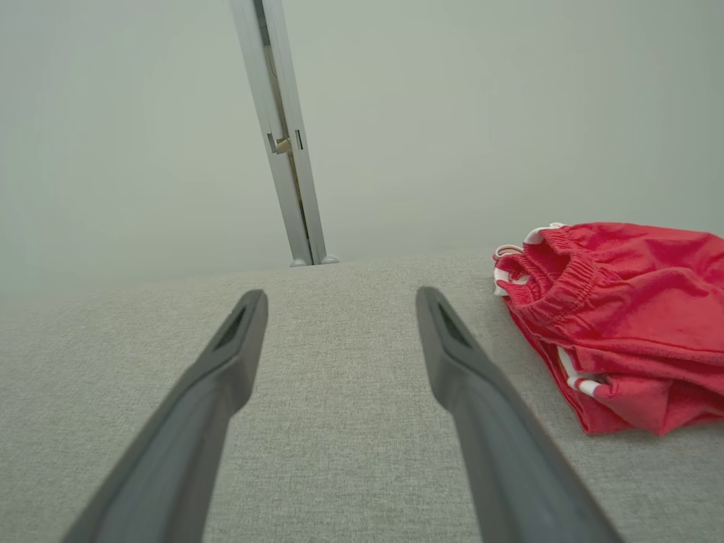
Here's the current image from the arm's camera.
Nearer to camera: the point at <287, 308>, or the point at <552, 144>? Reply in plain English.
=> The point at <287, 308> is closer to the camera.
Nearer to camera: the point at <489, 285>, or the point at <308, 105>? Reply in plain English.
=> The point at <489, 285> is closer to the camera.
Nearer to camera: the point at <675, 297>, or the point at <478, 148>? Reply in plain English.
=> The point at <675, 297> is closer to the camera.
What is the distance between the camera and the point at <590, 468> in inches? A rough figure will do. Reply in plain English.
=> The point at <590, 468> sits about 8 inches away.
